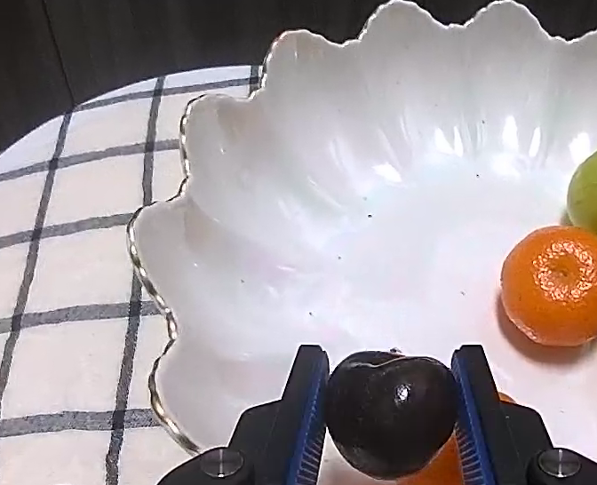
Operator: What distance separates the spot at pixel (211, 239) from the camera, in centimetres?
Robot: Roughly 20.6 cm from the viewpoint.
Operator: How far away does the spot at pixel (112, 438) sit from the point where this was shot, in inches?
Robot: 7.8 in from the camera.
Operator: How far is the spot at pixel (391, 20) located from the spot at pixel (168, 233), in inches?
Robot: I get 6.3 in.
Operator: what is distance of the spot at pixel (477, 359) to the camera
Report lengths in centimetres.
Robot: It's roughly 10.9 cm from the lens.
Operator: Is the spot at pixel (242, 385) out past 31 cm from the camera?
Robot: Nope.
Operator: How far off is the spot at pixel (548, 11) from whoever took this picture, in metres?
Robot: 0.756 m from the camera.
